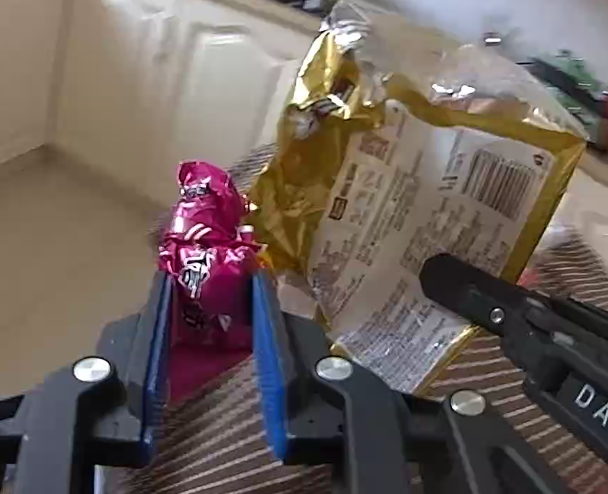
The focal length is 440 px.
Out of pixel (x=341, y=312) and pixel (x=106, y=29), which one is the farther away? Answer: pixel (x=106, y=29)
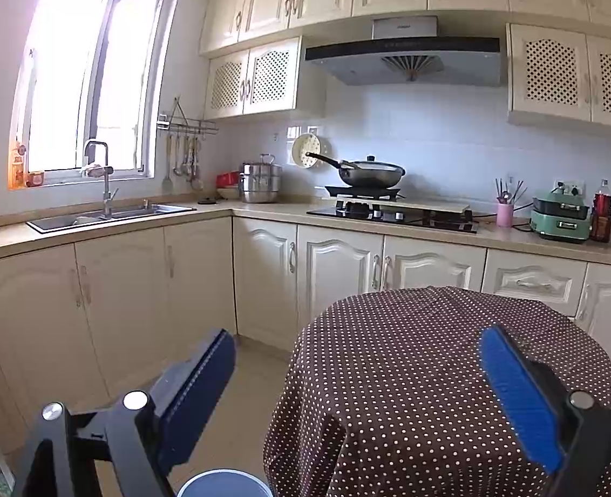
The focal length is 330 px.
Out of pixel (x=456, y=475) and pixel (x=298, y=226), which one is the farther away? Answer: pixel (x=298, y=226)
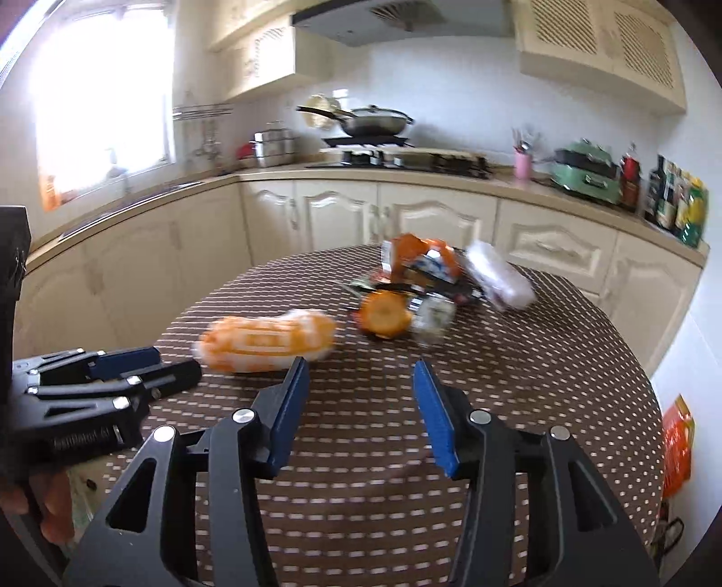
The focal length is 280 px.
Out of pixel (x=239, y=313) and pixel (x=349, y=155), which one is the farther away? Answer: pixel (x=349, y=155)
